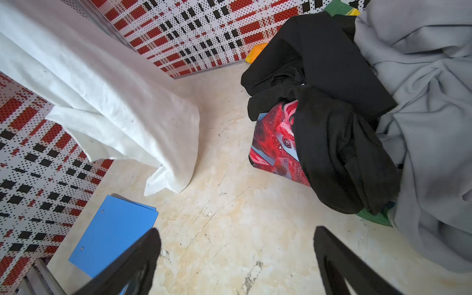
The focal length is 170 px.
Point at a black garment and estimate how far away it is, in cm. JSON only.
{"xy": [310, 54], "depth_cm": 24.7}
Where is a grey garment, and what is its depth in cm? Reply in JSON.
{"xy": [417, 50], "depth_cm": 18.2}
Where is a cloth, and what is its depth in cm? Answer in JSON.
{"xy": [118, 109], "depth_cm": 26.0}
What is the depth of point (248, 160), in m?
0.359
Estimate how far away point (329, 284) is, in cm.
8.0
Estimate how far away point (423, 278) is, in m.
0.183
